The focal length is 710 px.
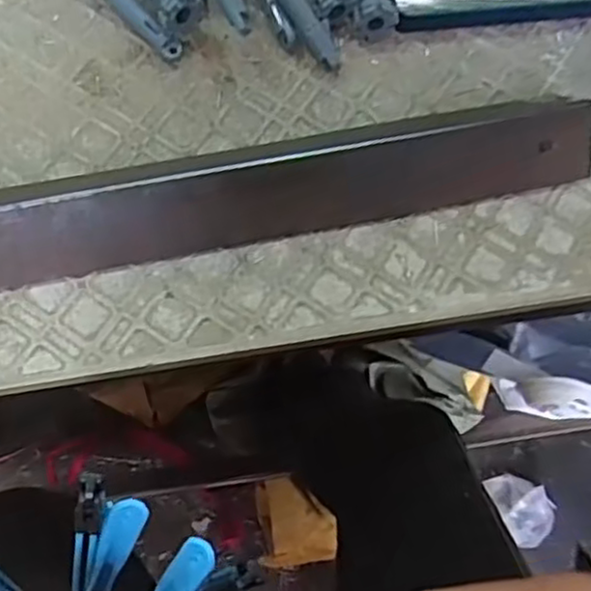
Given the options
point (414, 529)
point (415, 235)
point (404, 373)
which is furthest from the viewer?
point (404, 373)

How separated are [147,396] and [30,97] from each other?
0.736 meters

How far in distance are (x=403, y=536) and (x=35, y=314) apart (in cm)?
40.6

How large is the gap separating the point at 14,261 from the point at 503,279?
8.44 inches

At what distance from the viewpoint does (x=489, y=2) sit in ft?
1.303

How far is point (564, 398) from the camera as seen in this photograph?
25.15 inches

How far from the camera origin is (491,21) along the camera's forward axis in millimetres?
386

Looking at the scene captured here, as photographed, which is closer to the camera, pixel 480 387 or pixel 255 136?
pixel 255 136

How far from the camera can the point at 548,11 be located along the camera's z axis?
39.4 cm

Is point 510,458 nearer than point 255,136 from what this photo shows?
No

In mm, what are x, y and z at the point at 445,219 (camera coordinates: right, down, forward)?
(67, -34, 340)

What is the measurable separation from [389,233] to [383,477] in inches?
14.05

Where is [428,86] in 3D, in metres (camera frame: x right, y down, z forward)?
(0.063, -0.101, 0.363)

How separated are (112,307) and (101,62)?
12.9cm

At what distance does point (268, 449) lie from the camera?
98.0 cm

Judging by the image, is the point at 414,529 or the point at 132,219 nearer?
the point at 132,219

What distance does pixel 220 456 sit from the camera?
3.335ft

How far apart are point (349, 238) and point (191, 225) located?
0.239 feet

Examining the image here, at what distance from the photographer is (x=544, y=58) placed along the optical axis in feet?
1.248

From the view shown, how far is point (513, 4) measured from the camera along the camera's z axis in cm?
39.3

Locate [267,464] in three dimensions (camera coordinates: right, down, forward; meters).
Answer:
(-0.040, 0.236, 0.981)

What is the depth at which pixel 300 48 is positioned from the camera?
362 mm

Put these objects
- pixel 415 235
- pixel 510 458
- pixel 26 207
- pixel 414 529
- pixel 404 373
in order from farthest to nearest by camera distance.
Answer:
pixel 510 458
pixel 404 373
pixel 414 529
pixel 415 235
pixel 26 207
